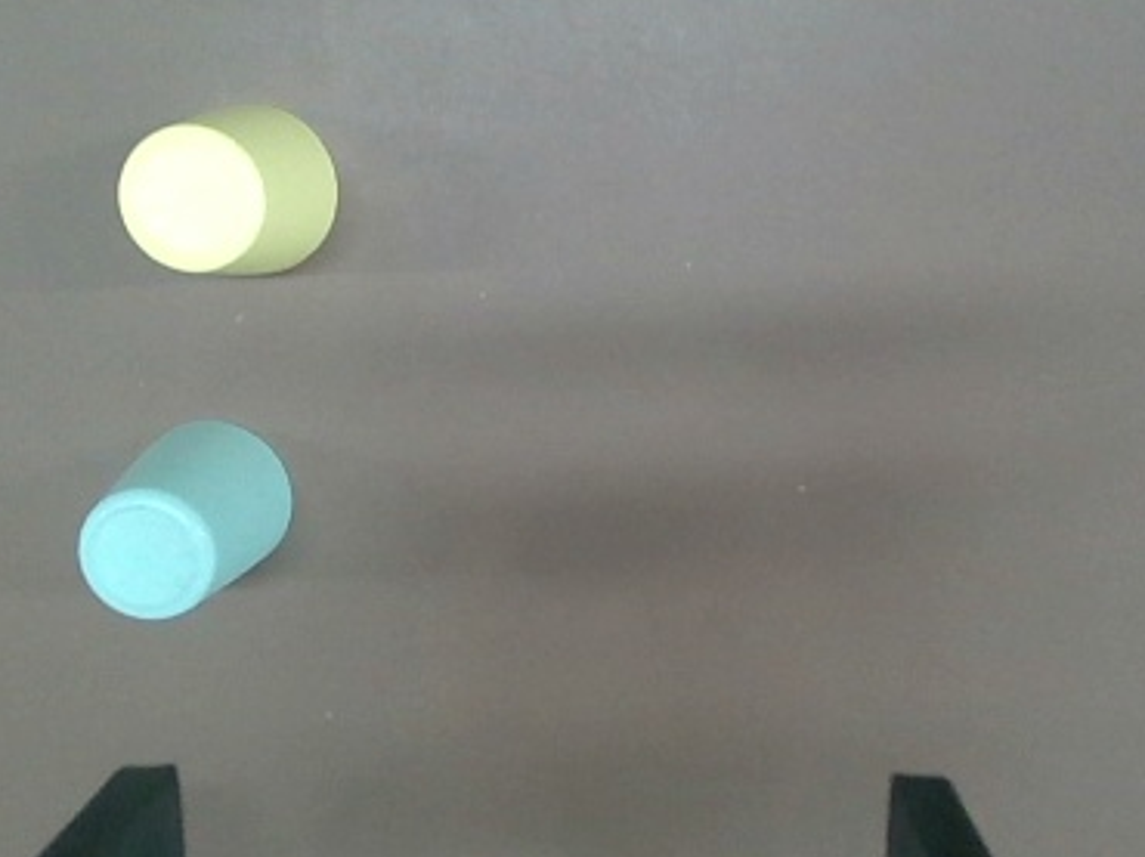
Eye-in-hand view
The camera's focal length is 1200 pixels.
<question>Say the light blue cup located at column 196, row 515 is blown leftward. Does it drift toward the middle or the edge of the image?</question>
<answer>the edge</answer>
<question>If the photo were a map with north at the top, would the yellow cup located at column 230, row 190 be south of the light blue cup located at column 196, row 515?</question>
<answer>no</answer>
